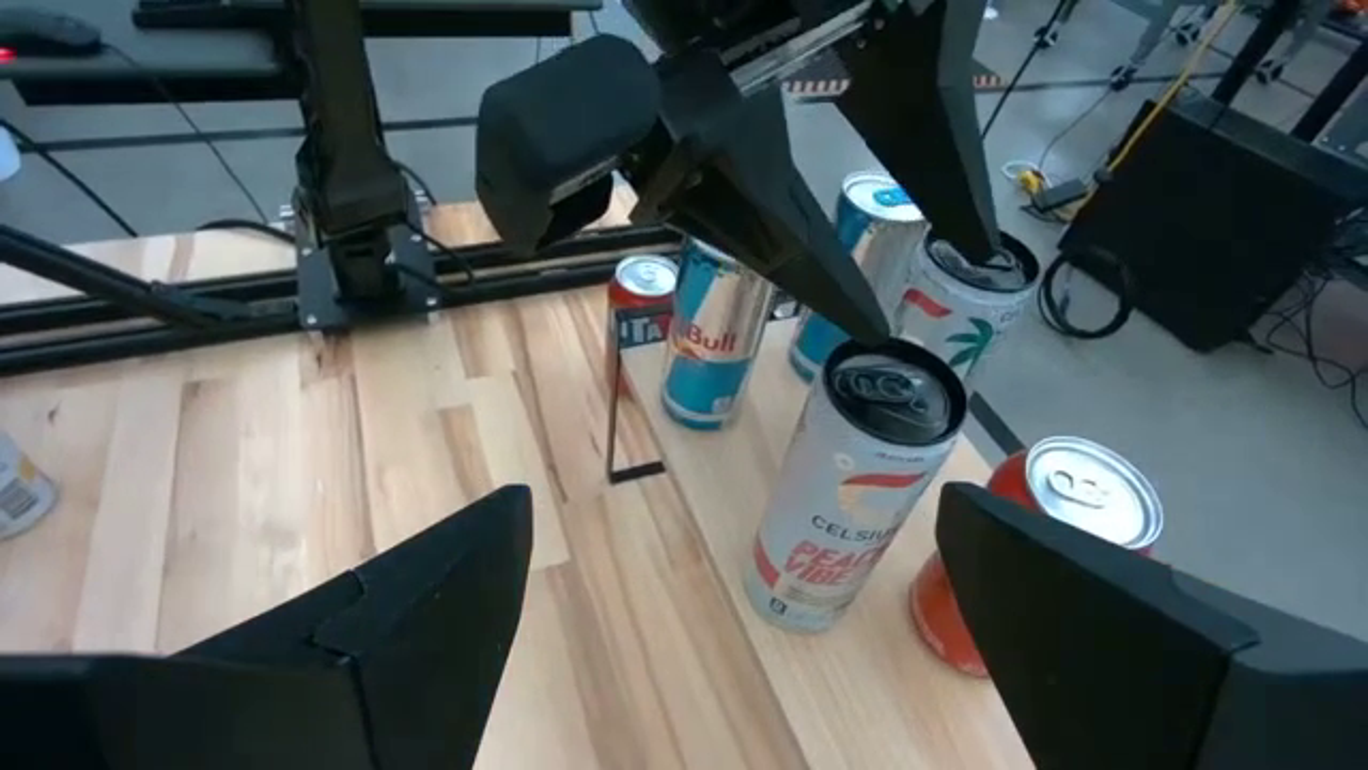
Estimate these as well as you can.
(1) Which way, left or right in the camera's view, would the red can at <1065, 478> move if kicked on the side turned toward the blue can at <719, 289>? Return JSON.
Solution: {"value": "right"}
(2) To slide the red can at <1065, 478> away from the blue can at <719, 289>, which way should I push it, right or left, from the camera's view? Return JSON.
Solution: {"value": "right"}
